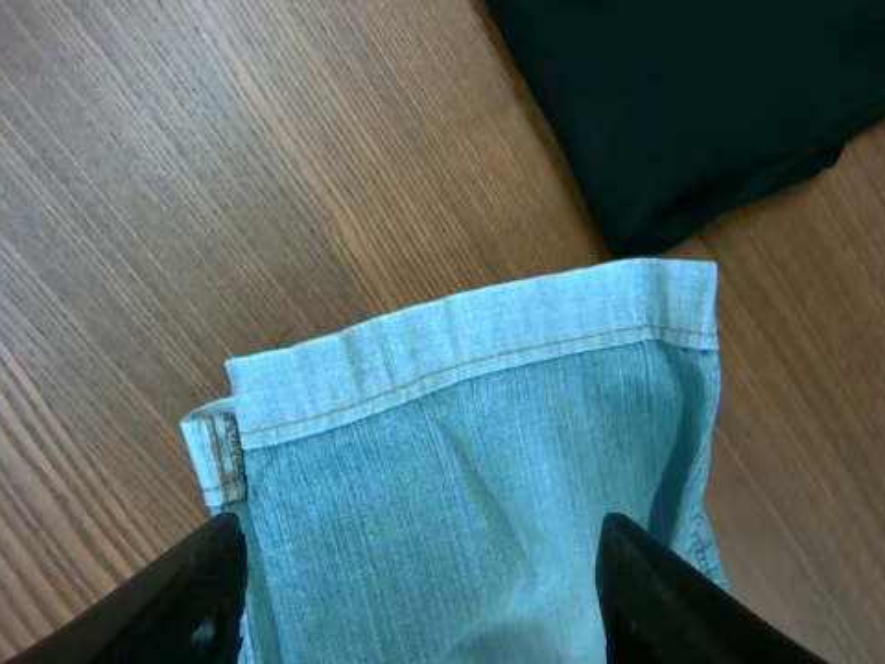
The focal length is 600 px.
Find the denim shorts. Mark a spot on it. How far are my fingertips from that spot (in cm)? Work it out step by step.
Where the fingertips would meet: pixel (420, 545), depth ≈ 9.5 cm
Denim shorts: pixel (428, 443), depth ≈ 23.3 cm
Ahead = object depth − fingertip depth = 23.3 − 9.5 = 13.8 cm
Right of the fingertips ≈ 0.2 cm
Down from the fingertips ≈ 0.9 cm
Straight-line distance = √(ahead² + right² + down²) = √(13.8² + 0.2² + 0.9²) = 13.8 cm
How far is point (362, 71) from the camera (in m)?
0.241
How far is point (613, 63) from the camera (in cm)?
23.0
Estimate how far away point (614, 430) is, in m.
0.251
